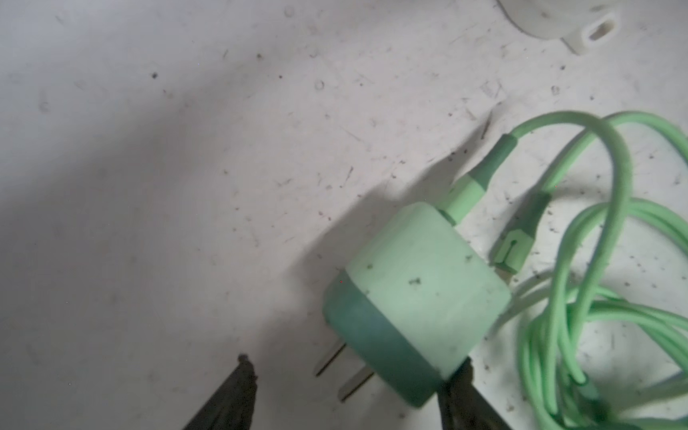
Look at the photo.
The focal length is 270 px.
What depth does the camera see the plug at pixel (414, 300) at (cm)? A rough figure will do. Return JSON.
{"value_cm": 8}
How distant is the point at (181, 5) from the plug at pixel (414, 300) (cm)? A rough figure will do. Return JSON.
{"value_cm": 13}
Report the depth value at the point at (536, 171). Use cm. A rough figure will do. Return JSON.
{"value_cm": 11}
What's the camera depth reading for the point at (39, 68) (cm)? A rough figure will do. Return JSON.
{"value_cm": 10}
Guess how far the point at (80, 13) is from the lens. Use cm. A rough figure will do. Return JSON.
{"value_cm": 10}
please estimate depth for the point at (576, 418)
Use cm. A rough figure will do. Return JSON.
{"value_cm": 10}
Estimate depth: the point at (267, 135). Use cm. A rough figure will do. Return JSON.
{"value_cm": 10}
